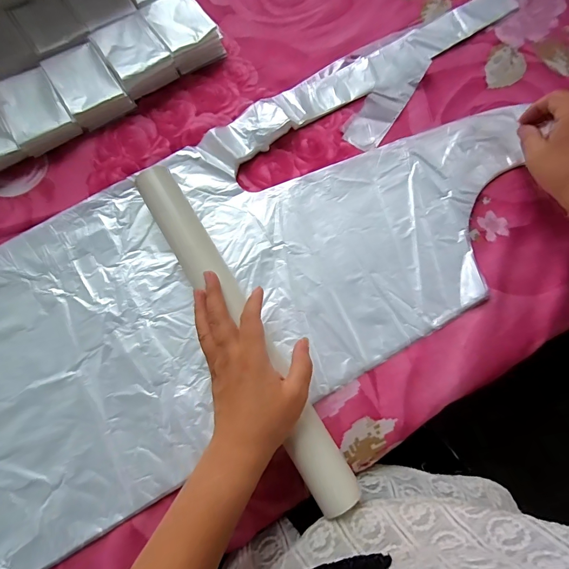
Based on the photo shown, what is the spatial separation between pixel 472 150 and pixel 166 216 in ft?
1.111

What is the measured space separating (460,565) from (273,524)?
176 millimetres

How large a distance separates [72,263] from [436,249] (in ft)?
1.252

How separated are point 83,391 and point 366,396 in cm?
27.6

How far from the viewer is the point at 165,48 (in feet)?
1.293

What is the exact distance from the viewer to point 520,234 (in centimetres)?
36.2

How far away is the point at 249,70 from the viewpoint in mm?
416

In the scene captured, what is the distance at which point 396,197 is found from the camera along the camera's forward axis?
377mm

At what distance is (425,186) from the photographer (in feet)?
1.233

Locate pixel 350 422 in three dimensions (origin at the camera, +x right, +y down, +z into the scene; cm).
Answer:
(6.3, 13.2, 33.3)

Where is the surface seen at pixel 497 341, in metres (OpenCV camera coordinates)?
(0.210, 0.056, 0.341)

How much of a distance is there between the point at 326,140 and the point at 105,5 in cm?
31.0

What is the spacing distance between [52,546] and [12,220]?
1.048ft

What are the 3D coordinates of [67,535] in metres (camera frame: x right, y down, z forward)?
(-0.197, 0.228, 0.315)

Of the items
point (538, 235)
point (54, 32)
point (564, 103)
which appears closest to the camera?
point (564, 103)

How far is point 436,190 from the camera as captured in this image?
37.3cm

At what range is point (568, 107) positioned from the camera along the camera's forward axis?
312 mm

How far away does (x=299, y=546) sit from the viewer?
283mm

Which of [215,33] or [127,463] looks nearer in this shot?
[127,463]

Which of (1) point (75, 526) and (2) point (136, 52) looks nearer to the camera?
(1) point (75, 526)

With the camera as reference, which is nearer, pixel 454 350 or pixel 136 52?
pixel 454 350

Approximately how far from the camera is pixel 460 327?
1.126 ft

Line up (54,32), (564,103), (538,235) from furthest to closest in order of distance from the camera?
1. (54,32)
2. (538,235)
3. (564,103)
